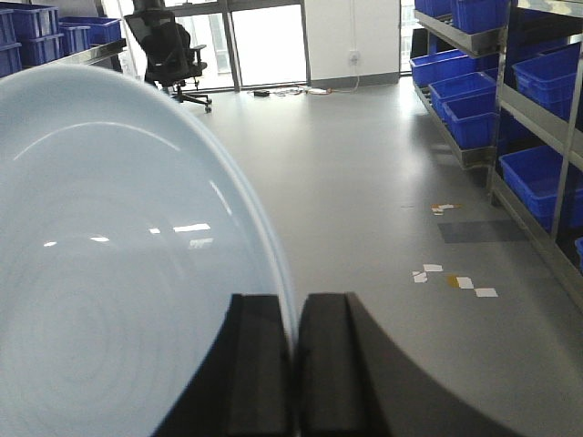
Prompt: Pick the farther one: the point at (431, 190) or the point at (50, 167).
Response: the point at (431, 190)

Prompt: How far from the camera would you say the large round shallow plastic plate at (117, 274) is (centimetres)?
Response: approximately 15.4 centimetres

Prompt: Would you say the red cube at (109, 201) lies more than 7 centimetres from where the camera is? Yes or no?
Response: no red cube visible

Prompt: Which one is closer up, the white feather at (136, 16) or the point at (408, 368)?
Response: can't see any white feather

